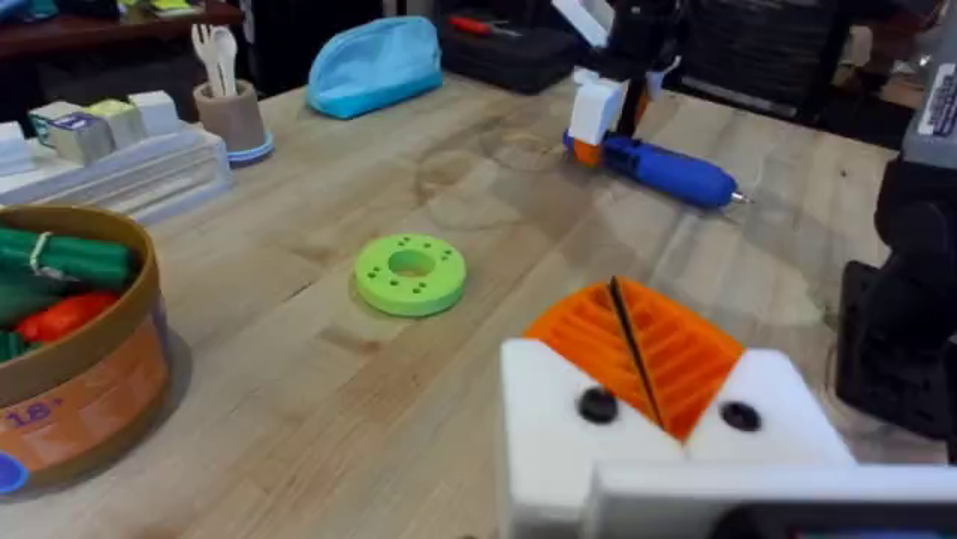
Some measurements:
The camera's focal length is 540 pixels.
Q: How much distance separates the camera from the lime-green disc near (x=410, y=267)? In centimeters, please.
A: 45.4
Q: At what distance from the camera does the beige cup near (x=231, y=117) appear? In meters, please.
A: 0.543
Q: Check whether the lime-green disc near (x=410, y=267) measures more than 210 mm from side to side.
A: no
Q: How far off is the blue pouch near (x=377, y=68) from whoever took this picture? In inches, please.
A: 27.9
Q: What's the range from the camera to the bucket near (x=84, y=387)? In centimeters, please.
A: 25.6
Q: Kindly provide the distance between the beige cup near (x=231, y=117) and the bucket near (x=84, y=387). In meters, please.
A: 0.360
